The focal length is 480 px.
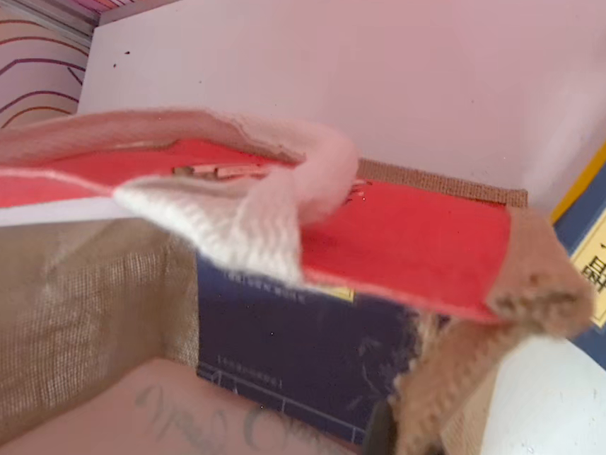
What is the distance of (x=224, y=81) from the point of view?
20.56 inches

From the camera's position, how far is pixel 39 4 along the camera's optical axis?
0.68 m

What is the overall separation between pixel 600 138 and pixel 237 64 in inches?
14.59

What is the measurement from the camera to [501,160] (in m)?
0.32

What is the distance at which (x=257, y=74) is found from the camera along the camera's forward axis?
1.619ft

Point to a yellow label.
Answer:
(337, 293)

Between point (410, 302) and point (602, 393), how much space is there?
10.26 inches

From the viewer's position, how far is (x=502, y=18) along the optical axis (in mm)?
335

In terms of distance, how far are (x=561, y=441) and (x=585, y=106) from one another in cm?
20.2

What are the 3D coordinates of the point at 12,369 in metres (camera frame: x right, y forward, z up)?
(-0.155, 0.319, -0.069)

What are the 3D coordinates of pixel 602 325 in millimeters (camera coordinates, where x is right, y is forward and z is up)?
(154, 227, -48)

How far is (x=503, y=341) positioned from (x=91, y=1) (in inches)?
29.95

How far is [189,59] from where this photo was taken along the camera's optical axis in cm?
56.4

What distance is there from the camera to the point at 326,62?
439 millimetres

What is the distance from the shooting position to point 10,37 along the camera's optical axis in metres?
0.68
